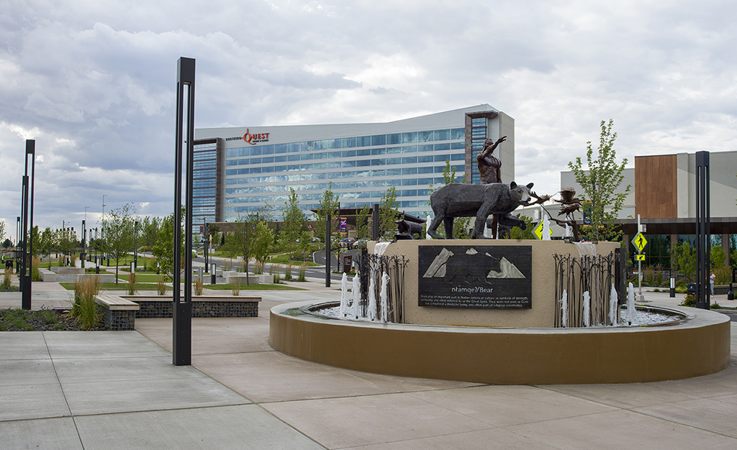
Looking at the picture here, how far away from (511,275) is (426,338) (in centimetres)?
224

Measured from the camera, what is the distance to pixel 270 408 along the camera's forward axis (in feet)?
20.2

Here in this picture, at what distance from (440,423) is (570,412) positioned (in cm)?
157

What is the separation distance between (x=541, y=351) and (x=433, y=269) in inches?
101

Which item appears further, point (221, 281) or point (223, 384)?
point (221, 281)

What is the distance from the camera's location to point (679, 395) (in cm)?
730

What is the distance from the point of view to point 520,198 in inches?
416

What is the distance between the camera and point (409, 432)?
550 centimetres

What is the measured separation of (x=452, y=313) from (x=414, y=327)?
153cm

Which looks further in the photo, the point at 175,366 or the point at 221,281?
the point at 221,281

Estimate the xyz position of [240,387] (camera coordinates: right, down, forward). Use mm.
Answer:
(-1588, 2026, 7141)

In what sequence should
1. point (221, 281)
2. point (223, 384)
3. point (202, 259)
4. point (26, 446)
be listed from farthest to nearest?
point (202, 259) > point (221, 281) > point (223, 384) > point (26, 446)

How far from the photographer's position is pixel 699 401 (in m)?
6.99

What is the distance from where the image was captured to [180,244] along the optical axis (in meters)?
8.68

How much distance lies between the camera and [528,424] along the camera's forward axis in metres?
5.84

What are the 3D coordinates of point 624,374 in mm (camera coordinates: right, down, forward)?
(3500, 2043, 7859)

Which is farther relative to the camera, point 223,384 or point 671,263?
point 671,263

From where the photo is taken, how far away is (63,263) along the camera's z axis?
5319 cm

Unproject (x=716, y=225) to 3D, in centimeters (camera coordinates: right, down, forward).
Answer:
(2659, 3, 4391)

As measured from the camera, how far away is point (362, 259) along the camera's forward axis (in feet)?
36.1

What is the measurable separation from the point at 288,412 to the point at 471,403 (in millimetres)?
2135

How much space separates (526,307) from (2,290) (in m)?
23.4

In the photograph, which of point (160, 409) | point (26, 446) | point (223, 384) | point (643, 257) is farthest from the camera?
point (643, 257)
